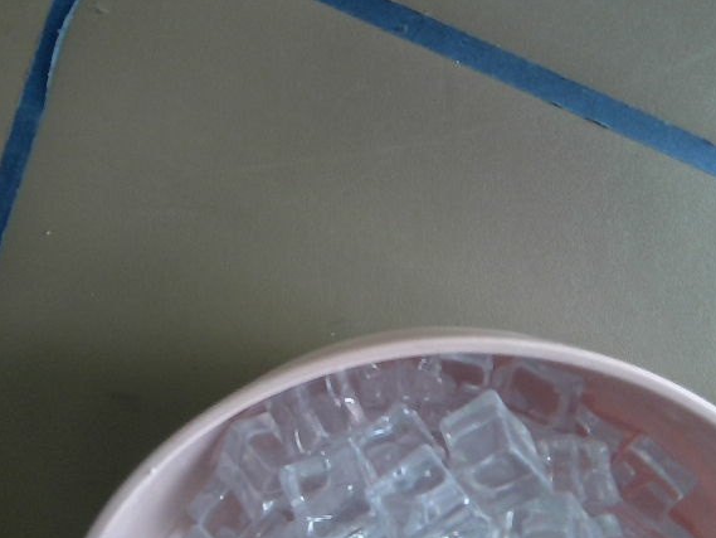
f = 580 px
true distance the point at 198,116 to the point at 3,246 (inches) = 4
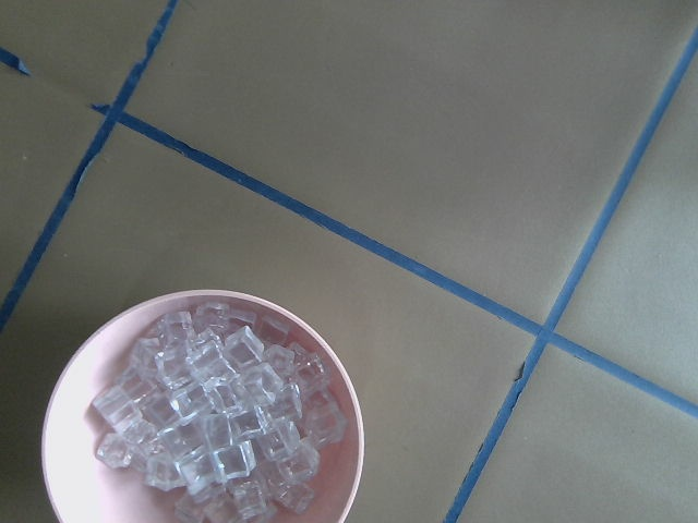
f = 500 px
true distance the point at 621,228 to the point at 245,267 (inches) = 13
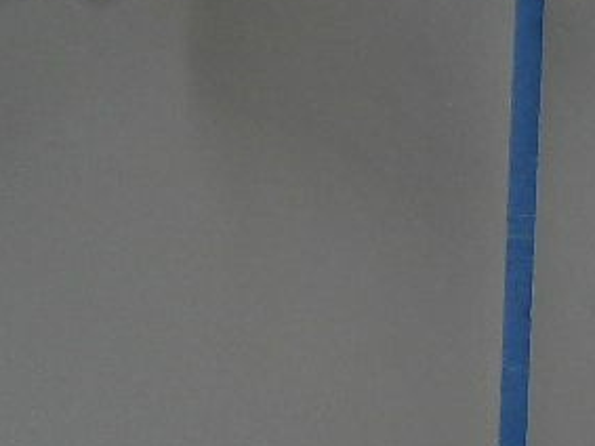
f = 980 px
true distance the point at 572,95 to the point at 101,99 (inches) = 6
